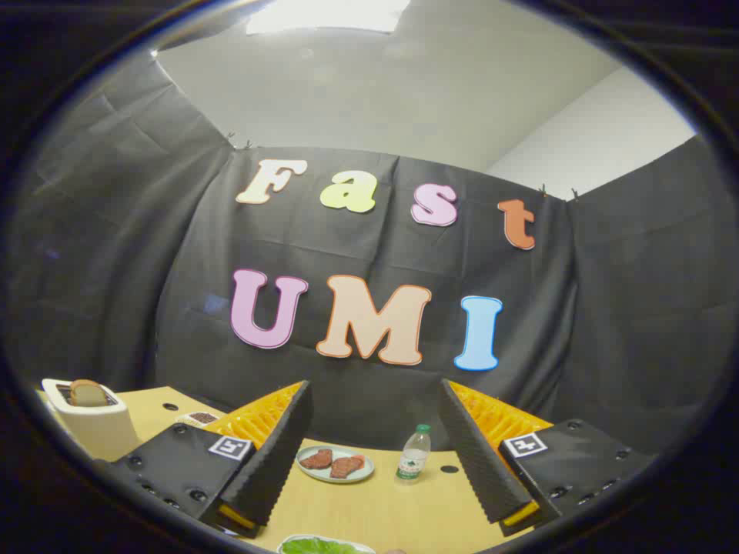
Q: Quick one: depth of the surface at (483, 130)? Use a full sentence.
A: Looking through the camera, the surface at (483, 130) is about 168.4 centimeters away.
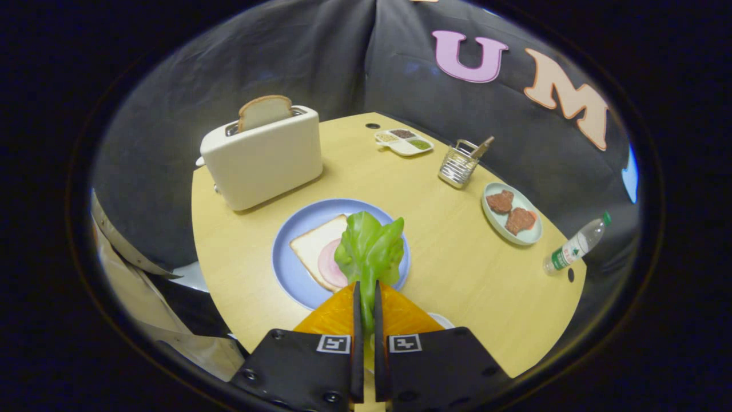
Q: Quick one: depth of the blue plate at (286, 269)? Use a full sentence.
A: Looking through the camera, the blue plate at (286, 269) is about 24.3 centimeters away.
